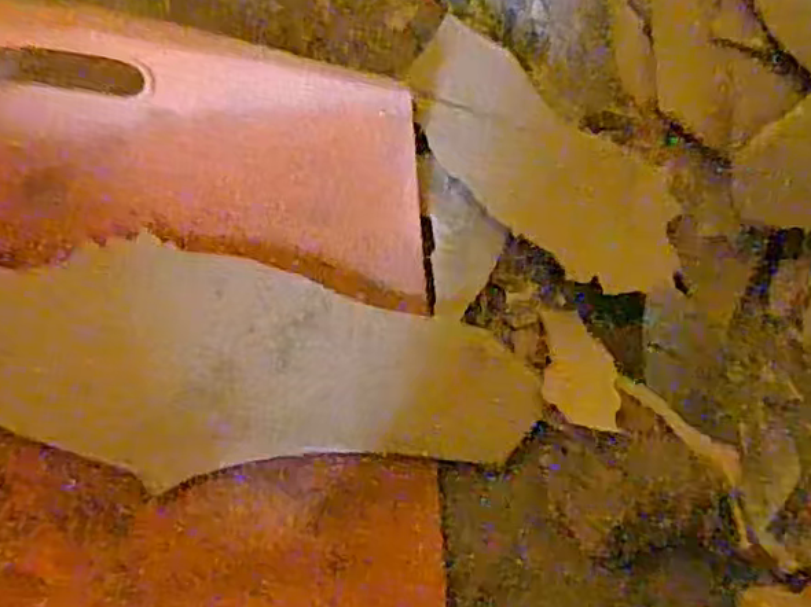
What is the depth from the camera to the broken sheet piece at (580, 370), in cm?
51.7
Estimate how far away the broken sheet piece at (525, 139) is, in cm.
53.2
